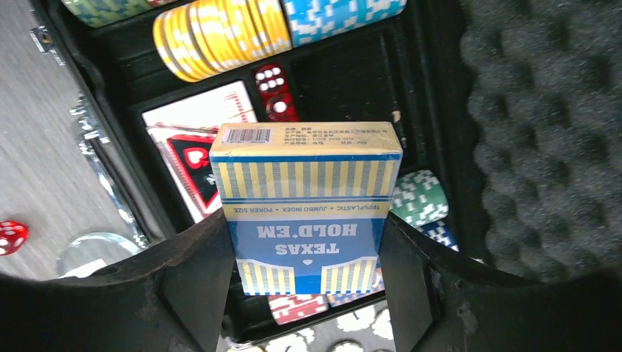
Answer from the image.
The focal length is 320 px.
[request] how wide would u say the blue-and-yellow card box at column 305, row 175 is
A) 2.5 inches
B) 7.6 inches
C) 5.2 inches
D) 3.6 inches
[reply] A
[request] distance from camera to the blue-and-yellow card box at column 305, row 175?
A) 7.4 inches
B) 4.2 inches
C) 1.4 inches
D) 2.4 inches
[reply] B
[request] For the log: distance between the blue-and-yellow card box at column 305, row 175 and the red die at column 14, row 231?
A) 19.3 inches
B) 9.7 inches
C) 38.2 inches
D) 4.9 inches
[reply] B
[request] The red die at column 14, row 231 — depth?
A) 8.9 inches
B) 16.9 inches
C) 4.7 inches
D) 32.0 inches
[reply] A
